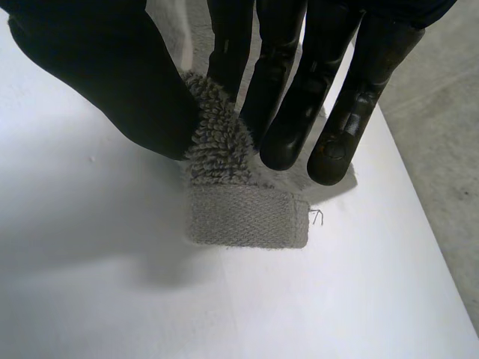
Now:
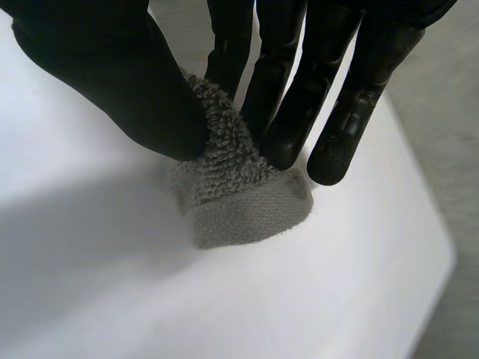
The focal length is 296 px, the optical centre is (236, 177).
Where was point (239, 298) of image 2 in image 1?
out of view
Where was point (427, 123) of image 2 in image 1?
[475, 270]
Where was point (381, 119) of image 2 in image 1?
[426, 261]
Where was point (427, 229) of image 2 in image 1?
out of view
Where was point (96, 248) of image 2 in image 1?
out of view
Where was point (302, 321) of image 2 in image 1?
out of view
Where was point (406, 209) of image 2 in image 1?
out of view
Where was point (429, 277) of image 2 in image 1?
out of view
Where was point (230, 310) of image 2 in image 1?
out of view
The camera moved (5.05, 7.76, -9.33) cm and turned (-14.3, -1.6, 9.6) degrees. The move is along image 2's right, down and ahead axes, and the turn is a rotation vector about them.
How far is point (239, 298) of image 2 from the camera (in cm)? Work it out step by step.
Same point in image 1: out of view, so can't triangulate
Estimated depth ~ 28.3 cm
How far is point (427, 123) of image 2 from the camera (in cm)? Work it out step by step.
Same point in image 1: (475, 270)
Lens distortion: small
With the camera's turn undone = (475, 270) rotated by (14.3, 1.6, -9.6) degrees = (488, 154)
Shift in x = 488 - 427 = 61 px
Pixels from centre = 488 - 236 = 252 px
Depth = (focal length * move right - pixels from centre * move ahead) / shift = (296 * 5.05 - 252 * (-9.33)) / 61 = (1494.8 - (-2351.16)) / 61 = 3845.96 / 61 = 63.0 cm
